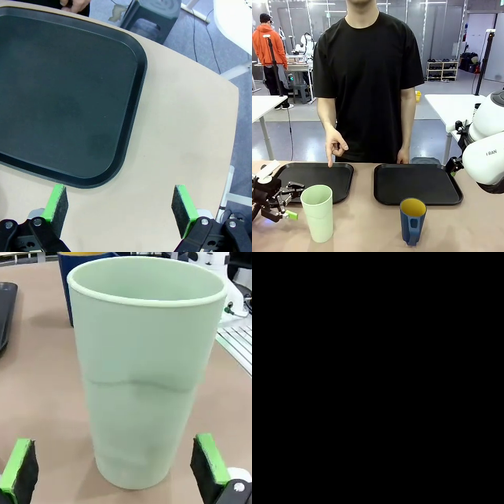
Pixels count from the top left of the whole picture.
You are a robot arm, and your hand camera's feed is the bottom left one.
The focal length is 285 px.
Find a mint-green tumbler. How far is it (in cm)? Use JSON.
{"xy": [146, 375], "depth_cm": 13.8}
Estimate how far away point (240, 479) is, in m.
0.10
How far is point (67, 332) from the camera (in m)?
0.43
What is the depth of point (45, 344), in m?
0.40
